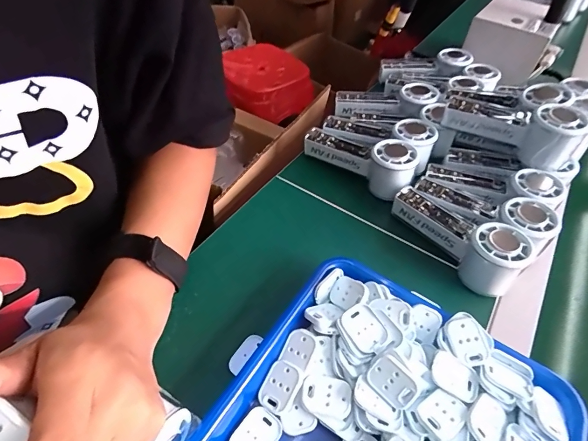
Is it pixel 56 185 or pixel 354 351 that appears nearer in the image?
pixel 56 185

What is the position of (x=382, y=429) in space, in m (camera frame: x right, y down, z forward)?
(0.068, 0.160, 0.286)

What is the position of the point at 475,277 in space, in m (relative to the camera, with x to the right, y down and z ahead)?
(0.196, 0.061, 0.401)

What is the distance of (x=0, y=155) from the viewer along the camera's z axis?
0.22m

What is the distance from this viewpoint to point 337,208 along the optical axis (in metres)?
0.47

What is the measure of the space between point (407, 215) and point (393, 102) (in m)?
0.22

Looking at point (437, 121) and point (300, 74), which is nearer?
point (437, 121)

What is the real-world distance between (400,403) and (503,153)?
362 mm

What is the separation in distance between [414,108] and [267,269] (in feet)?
1.08

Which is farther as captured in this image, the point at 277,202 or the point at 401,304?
the point at 277,202

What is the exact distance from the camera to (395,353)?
0.30 metres

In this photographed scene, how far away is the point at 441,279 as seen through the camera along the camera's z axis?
0.43 meters

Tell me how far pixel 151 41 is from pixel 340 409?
0.30 m

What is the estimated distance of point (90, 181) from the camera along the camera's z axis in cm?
27.8

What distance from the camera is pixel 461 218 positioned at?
413 millimetres

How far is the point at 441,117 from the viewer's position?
0.50 metres

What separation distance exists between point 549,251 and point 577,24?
0.76 metres

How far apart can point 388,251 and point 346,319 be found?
14.6 centimetres

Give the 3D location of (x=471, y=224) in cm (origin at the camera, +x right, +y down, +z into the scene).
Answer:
(19.1, 0.5, 40.3)

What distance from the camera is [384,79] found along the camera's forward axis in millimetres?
649

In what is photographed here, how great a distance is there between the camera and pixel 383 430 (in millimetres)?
285

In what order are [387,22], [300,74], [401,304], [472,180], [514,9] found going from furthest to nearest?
[300,74]
[387,22]
[514,9]
[472,180]
[401,304]

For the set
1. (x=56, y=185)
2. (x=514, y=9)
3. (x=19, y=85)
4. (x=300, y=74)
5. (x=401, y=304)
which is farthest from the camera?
(x=300, y=74)
